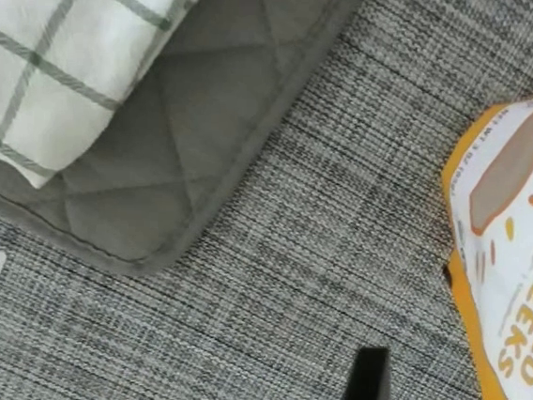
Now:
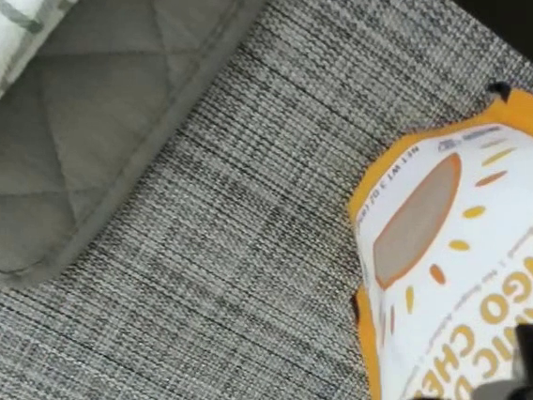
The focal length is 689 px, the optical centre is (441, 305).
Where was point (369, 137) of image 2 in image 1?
[458, 114]
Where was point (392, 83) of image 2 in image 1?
[479, 60]
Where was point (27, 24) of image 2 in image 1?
[159, 22]
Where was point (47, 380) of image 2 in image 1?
[163, 365]
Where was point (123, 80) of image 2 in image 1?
[235, 73]
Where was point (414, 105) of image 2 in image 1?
[500, 80]
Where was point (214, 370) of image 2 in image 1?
[317, 347]
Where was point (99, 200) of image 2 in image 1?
[214, 188]
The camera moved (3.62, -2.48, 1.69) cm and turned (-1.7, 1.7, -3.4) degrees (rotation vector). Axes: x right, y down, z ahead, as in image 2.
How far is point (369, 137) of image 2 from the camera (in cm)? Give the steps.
Same point in image 1: (458, 114)
Lens distortion: small
Corrected for the turn = (458, 114) rotated by (1.7, -1.7, 3.4) degrees = (450, 93)
Disparity in x = 450 - 369 = 81 px
Pixels from centre = 450 - 441 = 9 px
Depth = (focal length * move right - pixels from centre * move ahead) / disparity = (689 * 3.62 - 9 * 1.69) / 81 = (2494.18 - 15.21) / 81 = 2478.97 / 81 = 30.6 cm
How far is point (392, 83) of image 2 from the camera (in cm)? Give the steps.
Same point in image 1: (479, 60)
Lens distortion: small
Corrected for the turn = (479, 60) rotated by (1.7, -1.7, 3.4) degrees = (474, 39)
Disparity in x = 474 - 392 = 82 px
Pixels from centre = 474 - 441 = 33 px
Depth = (focal length * move right - pixels from centre * move ahead) / disparity = (689 * 3.62 - 33 * 1.69) / 82 = (2494.18 - 55.77) / 82 = 2438.41 / 82 = 29.7 cm
